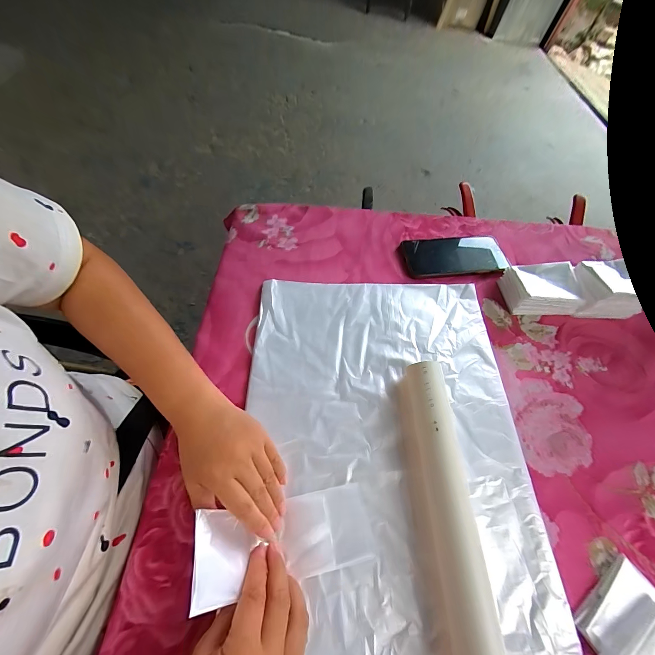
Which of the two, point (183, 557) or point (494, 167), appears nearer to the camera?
point (183, 557)

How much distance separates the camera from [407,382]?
331mm

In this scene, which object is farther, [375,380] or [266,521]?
[375,380]

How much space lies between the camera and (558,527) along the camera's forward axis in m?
0.28

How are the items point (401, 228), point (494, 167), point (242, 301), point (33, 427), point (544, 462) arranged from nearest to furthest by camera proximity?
1. point (33, 427)
2. point (544, 462)
3. point (242, 301)
4. point (401, 228)
5. point (494, 167)

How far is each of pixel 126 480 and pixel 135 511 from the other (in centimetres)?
3.6

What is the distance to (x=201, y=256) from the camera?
1.15 metres

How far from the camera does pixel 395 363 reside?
1.176 feet

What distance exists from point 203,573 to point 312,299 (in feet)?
0.98

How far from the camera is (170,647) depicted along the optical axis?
232 millimetres

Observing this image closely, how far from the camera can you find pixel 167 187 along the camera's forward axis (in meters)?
1.30

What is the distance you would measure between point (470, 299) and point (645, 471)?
26.3cm

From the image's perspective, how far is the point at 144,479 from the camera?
1.020 feet

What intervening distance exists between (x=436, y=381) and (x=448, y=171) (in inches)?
60.43

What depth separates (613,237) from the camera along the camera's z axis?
1.654 ft

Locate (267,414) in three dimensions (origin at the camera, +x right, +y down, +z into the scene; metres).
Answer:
(-0.067, 0.097, 0.322)

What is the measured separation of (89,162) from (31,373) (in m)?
1.66

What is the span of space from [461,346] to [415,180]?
56.37 inches

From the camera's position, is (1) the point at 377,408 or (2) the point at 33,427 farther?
(1) the point at 377,408

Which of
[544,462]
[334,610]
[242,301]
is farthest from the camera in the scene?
[242,301]

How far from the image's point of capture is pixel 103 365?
411 mm

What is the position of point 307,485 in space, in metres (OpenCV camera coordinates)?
(-0.020, 0.161, 0.292)

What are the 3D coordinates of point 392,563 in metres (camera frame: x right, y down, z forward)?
(0.060, 0.217, 0.263)
